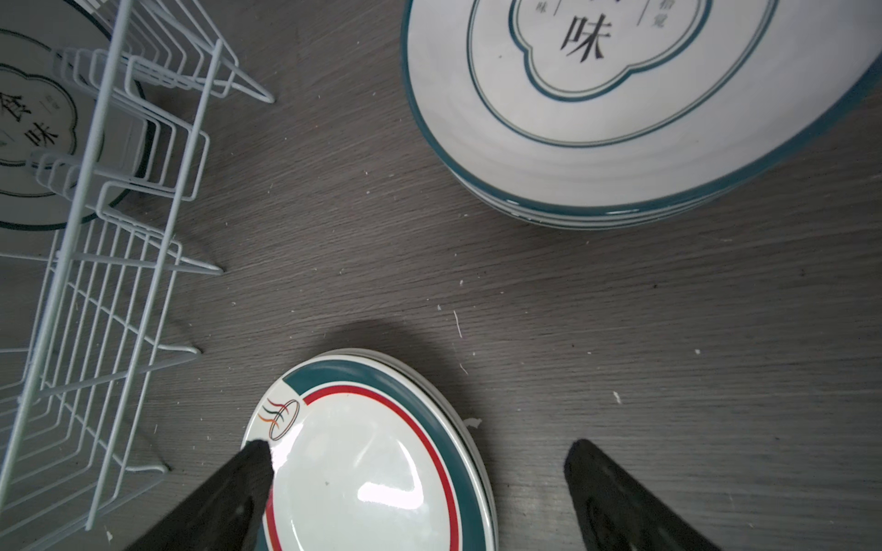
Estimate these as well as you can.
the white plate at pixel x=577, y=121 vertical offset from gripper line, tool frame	85 millimeters up
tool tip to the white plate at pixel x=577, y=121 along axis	105 millimeters
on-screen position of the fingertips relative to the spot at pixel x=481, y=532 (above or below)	above
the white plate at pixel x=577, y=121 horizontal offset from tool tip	73 millimeters to the right
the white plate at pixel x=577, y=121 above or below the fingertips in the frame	above
